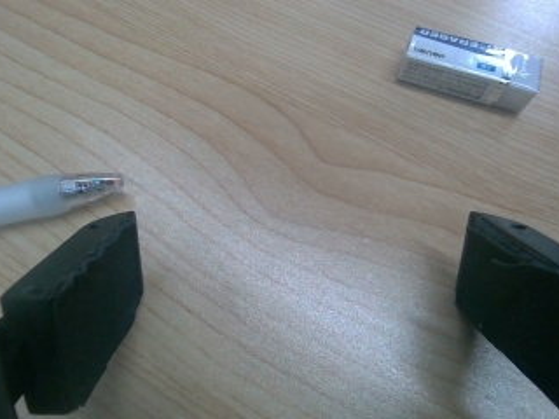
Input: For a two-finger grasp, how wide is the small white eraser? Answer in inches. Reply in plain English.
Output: Approximately 0.8 inches.
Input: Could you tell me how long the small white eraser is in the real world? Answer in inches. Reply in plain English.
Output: Estimated 1.7 inches.
